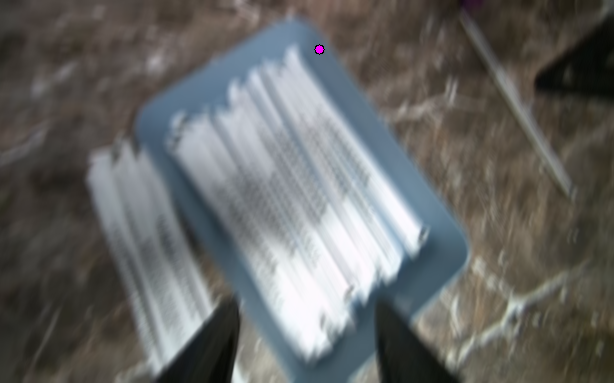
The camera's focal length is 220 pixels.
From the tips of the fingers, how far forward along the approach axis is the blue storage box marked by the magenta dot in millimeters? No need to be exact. 183
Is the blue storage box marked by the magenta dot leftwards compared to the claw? nope
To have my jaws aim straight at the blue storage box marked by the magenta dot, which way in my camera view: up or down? up
